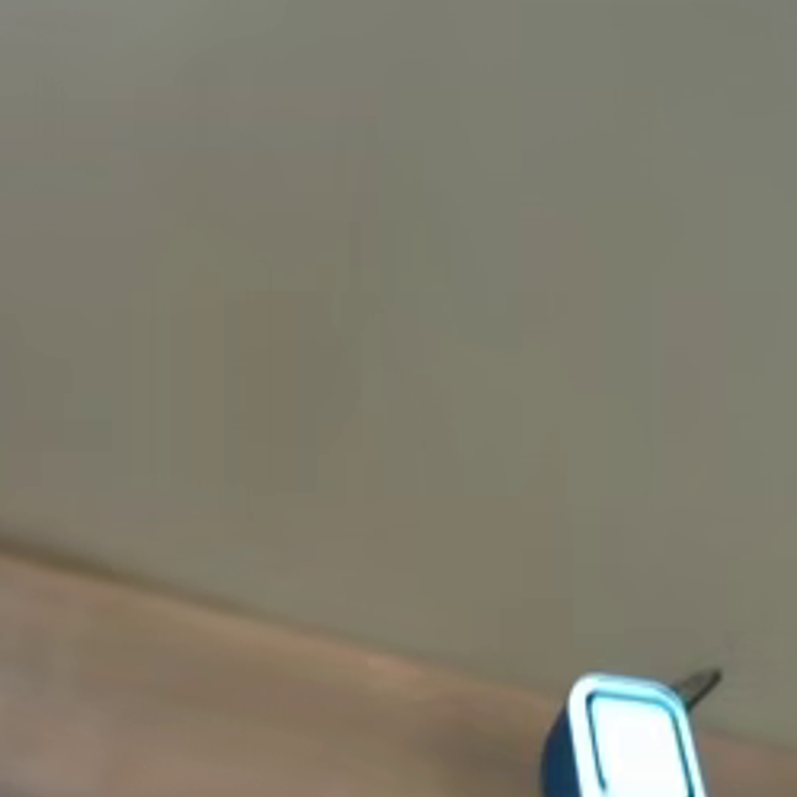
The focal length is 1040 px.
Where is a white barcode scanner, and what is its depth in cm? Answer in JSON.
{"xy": [625, 792], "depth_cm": 62.5}
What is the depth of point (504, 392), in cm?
67.7
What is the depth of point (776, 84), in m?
0.59
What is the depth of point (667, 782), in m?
0.64
